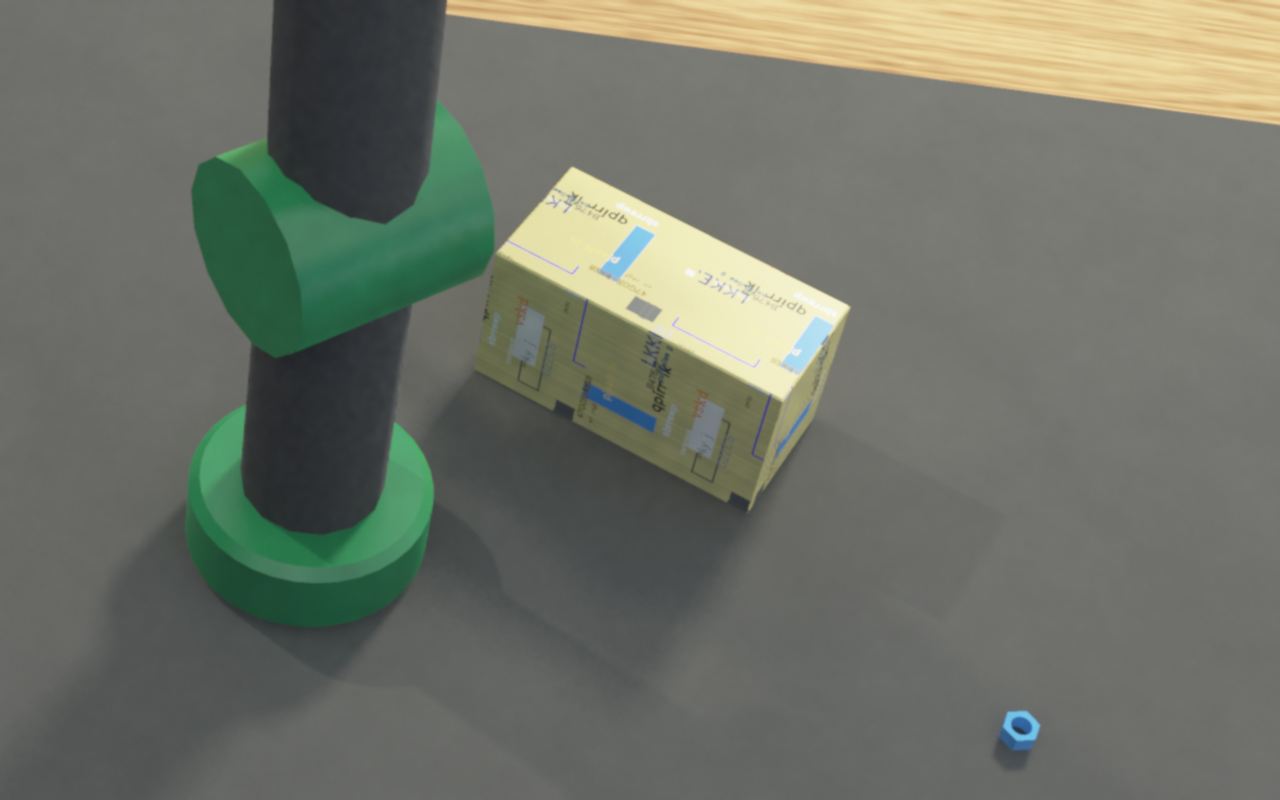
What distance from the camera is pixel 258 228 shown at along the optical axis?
829 mm

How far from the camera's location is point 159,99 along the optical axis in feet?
3.72

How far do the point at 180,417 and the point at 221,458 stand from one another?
0.204 ft

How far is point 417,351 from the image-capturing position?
106.2 cm

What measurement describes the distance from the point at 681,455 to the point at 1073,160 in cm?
29.0

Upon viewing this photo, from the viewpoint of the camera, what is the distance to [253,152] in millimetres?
835

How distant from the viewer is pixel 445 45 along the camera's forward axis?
3.900 ft

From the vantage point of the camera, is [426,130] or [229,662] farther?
[229,662]

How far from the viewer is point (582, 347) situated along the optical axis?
1020mm

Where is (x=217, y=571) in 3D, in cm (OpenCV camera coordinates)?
(-15.5, 6.3, 95.2)

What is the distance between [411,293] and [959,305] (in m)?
0.35

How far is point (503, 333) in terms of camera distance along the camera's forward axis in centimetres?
103.7

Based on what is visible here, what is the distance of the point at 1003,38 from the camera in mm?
2545

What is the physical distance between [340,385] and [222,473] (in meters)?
0.10

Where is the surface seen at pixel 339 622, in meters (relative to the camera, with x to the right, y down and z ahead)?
(-0.111, 0.082, 0.960)

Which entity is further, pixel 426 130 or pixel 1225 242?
pixel 1225 242

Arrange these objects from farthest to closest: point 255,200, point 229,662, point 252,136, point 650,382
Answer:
point 252,136, point 650,382, point 229,662, point 255,200

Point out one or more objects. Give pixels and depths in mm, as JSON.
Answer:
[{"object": "nut", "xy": [1022, 723], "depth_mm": 985}]
